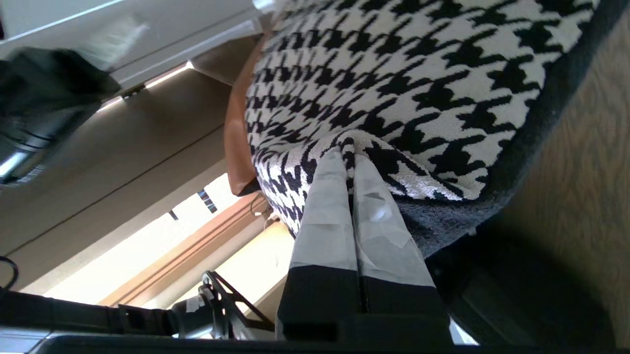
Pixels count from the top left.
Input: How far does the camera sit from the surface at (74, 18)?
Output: About 46.5 centimeters.
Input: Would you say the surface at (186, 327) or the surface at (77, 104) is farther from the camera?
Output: The surface at (186, 327).
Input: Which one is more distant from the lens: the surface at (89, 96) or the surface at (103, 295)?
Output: The surface at (103, 295).
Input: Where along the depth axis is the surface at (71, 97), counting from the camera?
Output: About 30.0 centimeters.
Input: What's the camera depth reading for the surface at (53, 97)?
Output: About 29.7 centimeters.
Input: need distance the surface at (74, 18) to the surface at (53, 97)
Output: About 25.5 centimeters.
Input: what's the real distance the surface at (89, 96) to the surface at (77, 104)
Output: About 1.4 centimeters.
